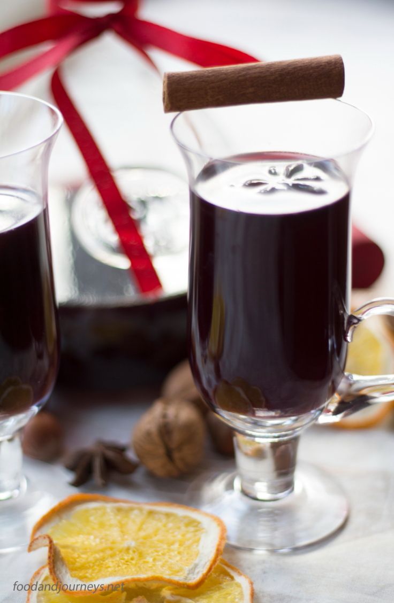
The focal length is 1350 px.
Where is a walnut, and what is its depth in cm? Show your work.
Pixel: (169, 438)
Edges: (160, 476), (179, 399)
Size in pixels = sqrt((179 - 160)**2 + (476 - 399)**2) = 79 px
Real size ~ 3.2 cm
Distance = focal length * real size / size in pixels = 1350 * 3.2 / 79 = 54.7 cm
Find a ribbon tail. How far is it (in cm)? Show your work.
Pixel: (109, 193)
Edges: (53, 74), (156, 293)
Size in pixels = sqrt((156 - 53)**2 + (293 - 74)**2) = 242 px
Real size ~ 10.1 cm
Distance = focal length * real size / size in pixels = 1350 * 10.1 / 242 = 56.3 cm
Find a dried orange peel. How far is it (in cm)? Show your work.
Pixel: (129, 542)
Edges: (31, 539), (223, 546)
Size in pixels = sqrt((223 - 31)**2 + (546 - 539)**2) = 192 px
Real size ~ 7.1 cm
Distance = focal length * real size / size in pixels = 1350 * 7.1 / 192 = 49.9 cm
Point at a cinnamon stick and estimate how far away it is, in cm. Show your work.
Pixel: (254, 84)
Edges: (163, 93), (342, 75)
Size in pixels = sqrt((342 - 163)**2 + (93 - 75)**2) = 180 px
Real size ~ 6.3 cm
Distance = focal length * real size / size in pixels = 1350 * 6.3 / 180 = 47.2 cm
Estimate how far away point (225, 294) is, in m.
0.48
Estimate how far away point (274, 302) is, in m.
0.47
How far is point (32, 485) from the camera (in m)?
0.55
